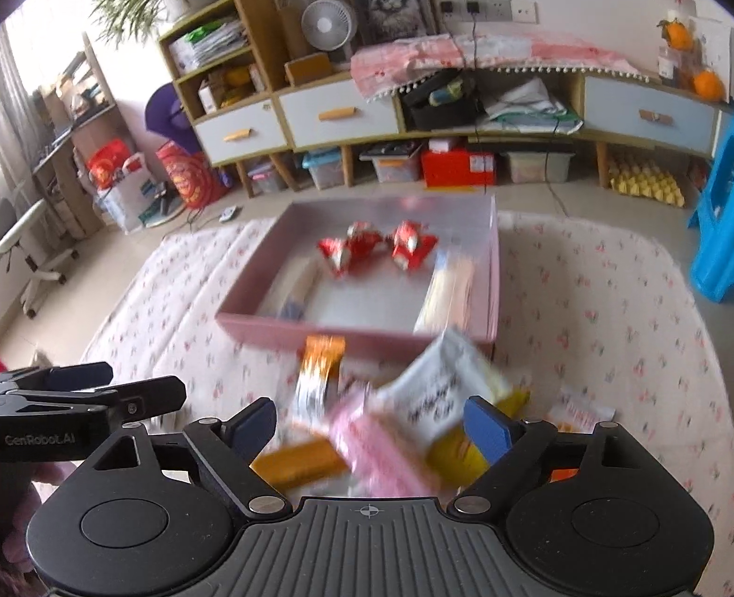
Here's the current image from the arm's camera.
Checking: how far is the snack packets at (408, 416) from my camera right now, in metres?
0.216 m
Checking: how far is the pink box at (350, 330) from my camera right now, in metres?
0.263 m
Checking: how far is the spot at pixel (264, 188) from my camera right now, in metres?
1.311 m
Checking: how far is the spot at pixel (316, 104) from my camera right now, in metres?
0.952 m
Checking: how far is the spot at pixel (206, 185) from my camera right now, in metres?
1.371 m
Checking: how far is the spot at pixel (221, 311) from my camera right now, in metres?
0.315 m
